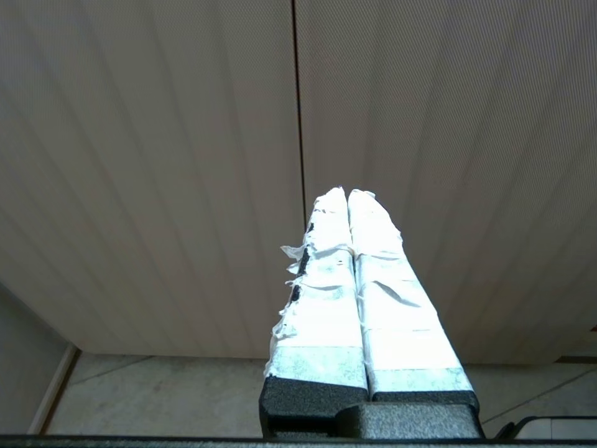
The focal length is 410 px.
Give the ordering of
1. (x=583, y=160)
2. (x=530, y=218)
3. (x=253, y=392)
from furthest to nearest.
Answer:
1. (x=253, y=392)
2. (x=530, y=218)
3. (x=583, y=160)

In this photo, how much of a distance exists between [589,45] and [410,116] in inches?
5.00

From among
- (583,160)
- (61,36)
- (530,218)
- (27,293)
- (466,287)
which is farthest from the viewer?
(27,293)

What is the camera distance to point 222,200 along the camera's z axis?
0.410 metres

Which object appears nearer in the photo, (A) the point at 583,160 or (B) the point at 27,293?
(A) the point at 583,160

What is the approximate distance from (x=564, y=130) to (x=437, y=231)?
153 millimetres

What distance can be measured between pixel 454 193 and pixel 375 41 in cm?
17.4

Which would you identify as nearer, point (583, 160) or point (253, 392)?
point (583, 160)

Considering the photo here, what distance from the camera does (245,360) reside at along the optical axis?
0.780m

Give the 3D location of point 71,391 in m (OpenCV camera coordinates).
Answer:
(-0.423, 0.312, 0.760)

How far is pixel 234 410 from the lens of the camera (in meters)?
0.720

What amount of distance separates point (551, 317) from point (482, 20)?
18.35 inches

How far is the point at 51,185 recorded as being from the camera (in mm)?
412

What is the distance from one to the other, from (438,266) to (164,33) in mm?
373

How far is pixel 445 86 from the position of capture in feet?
0.985

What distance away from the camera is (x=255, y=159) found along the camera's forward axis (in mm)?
366

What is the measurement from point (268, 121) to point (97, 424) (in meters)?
0.672

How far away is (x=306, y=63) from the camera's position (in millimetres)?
293

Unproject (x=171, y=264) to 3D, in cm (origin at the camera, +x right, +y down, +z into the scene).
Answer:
(-15.7, 5.0, 50.7)

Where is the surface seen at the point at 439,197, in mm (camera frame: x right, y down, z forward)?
(138, -26, 389)

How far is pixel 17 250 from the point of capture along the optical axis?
512 mm

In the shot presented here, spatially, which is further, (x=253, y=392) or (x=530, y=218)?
(x=253, y=392)

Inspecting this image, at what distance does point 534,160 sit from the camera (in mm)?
347
